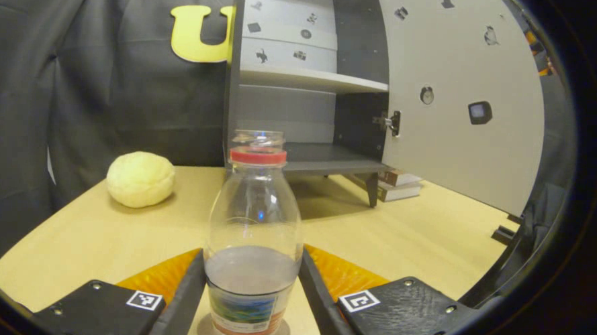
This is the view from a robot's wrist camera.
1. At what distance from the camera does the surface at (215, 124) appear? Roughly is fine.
70 centimetres.
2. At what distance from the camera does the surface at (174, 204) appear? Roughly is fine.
45 centimetres.
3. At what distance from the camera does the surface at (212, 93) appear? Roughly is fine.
66 centimetres.
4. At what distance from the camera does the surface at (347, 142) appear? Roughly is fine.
64 centimetres.
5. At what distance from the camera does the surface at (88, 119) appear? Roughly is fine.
49 centimetres.
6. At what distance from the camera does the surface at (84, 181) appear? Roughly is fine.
54 centimetres.
